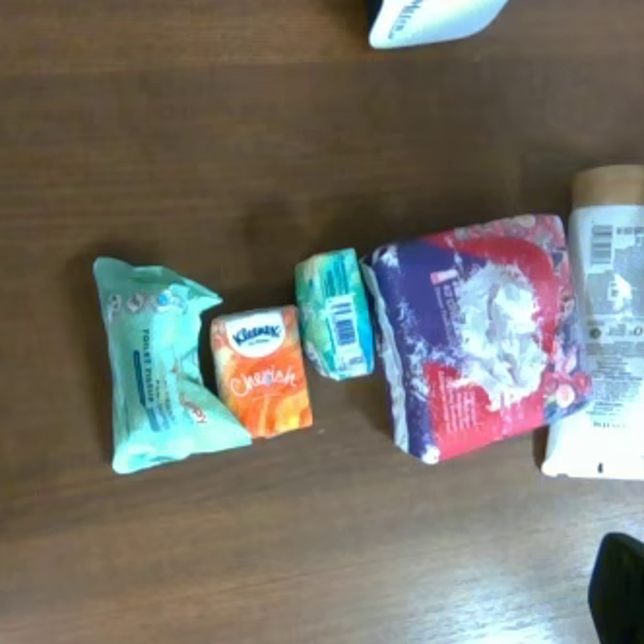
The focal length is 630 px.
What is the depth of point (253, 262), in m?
0.405
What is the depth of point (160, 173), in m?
0.392
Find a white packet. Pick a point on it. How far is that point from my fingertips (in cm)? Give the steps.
Where the fingertips would meet: pixel (279, 573), depth: about 9.5 cm
White packet: pixel (600, 445), depth: about 43.3 cm
Ahead = object depth - fingertip depth = 43.3 - 9.5 = 33.8 cm
Right of the fingertips: about 21.8 cm
Down from the fingertips: about 3.2 cm
Straight-line distance = sqrt(ahead^2 + right^2 + down^2) = sqrt(33.8^2 + 21.8^2 + 3.2^2) = 40.3 cm
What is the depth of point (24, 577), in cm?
38.1
